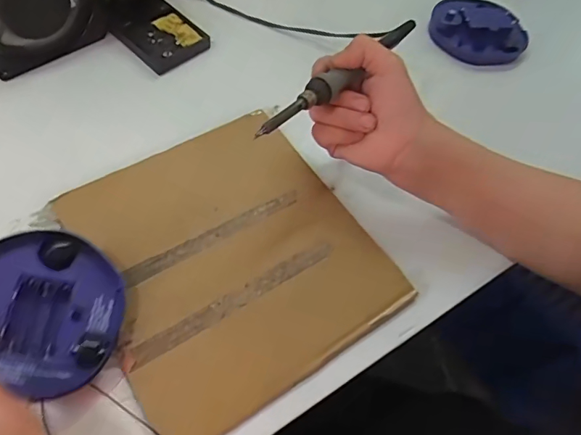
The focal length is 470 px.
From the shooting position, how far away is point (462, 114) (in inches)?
23.21

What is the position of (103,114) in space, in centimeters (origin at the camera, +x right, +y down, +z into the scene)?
(-18.7, -10.3, 44.7)

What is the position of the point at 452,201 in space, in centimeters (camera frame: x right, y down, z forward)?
(13.2, -1.3, 39.2)

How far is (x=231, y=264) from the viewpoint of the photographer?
0.370 metres

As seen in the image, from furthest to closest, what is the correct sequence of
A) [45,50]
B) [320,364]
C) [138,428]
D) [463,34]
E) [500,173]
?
[463,34], [45,50], [500,173], [320,364], [138,428]

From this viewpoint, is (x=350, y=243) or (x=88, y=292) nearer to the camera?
(x=88, y=292)

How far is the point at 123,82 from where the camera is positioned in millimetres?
457

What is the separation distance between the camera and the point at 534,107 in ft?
1.932

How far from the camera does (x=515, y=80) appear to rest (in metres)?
0.568

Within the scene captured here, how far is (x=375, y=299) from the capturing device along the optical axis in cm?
37.9

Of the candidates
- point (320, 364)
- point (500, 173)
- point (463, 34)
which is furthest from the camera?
point (463, 34)

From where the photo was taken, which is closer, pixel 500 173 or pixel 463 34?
pixel 500 173

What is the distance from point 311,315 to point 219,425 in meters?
0.102

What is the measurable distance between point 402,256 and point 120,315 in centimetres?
23.1

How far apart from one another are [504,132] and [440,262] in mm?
293

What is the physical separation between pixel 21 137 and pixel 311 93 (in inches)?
11.10

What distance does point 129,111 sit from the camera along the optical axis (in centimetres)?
45.2

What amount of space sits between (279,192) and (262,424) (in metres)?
0.183

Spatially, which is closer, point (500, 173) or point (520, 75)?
point (500, 173)

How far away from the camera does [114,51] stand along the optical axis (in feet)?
1.543

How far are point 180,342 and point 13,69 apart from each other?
31.6 centimetres

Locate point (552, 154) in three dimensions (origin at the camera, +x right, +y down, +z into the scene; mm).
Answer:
(340, -83, 633)

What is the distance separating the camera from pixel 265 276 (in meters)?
0.373
